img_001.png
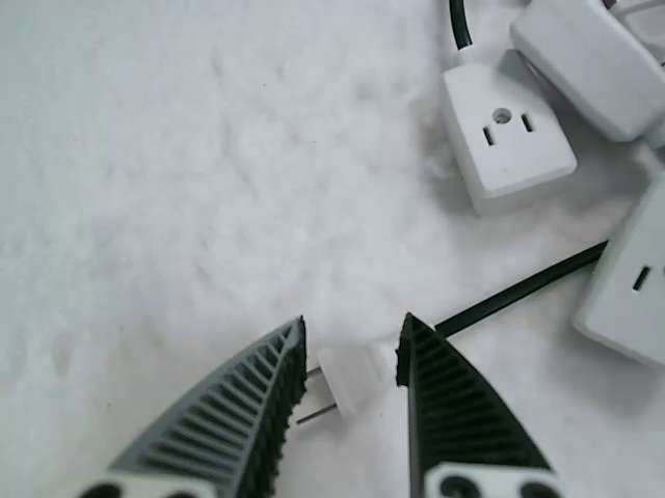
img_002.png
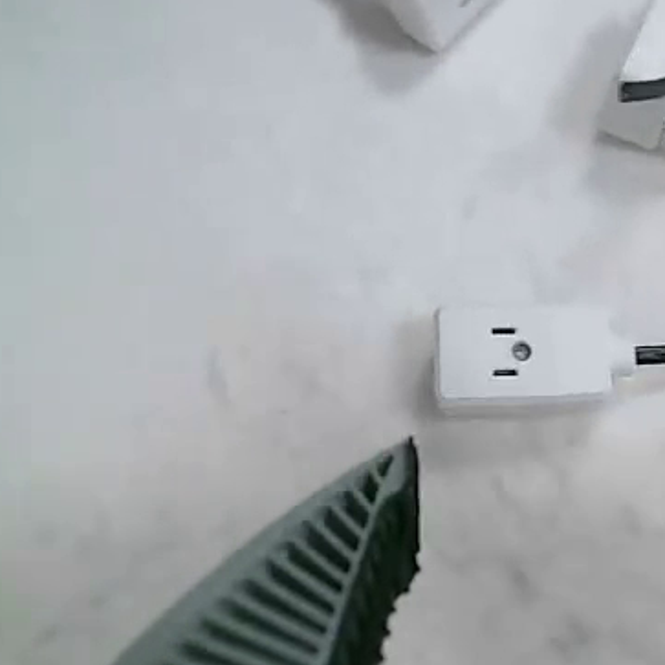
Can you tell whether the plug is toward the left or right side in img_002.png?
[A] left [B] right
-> [B] right
